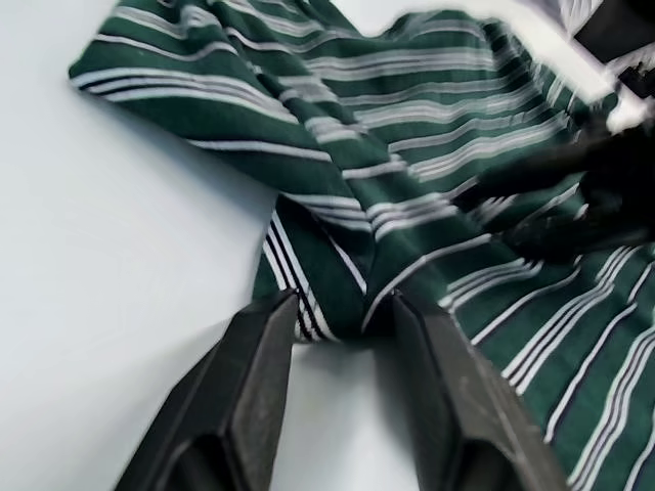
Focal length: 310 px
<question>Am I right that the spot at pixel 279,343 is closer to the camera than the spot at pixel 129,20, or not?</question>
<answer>yep</answer>
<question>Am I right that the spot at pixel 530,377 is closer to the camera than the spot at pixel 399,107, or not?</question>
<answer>yep</answer>
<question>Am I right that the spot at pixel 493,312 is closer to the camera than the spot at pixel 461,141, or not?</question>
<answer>yep</answer>
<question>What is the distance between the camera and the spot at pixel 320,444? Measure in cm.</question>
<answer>8.8 cm</answer>
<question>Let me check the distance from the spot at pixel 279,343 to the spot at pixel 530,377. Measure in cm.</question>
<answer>10.2 cm</answer>
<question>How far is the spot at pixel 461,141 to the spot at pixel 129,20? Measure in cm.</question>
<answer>17.0 cm</answer>
